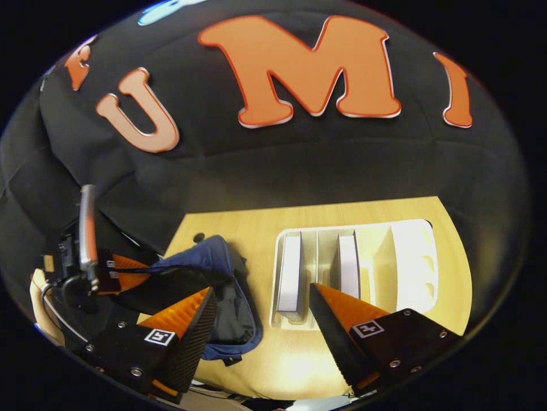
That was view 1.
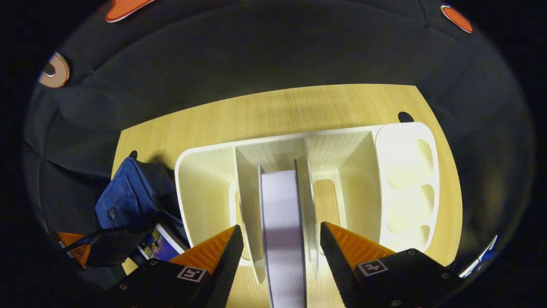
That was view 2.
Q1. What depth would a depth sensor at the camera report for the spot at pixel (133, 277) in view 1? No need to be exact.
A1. Roughly 23 cm.

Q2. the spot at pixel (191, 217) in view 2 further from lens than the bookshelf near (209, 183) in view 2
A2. No.

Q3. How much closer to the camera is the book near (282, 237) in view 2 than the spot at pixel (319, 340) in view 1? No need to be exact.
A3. 21 cm.

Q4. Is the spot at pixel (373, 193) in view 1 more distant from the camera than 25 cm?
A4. Yes.

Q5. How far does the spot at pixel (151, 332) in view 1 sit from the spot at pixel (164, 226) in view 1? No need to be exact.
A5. Roughly 74 cm.

